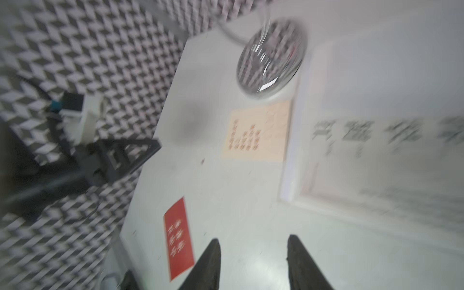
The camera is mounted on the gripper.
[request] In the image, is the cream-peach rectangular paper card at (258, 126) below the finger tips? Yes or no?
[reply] No
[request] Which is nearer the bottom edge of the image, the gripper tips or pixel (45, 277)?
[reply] Pixel (45, 277)
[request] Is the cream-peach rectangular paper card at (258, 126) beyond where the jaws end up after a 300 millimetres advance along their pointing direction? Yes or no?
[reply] No
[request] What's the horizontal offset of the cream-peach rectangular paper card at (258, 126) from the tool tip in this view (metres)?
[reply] Right: 0.033 metres
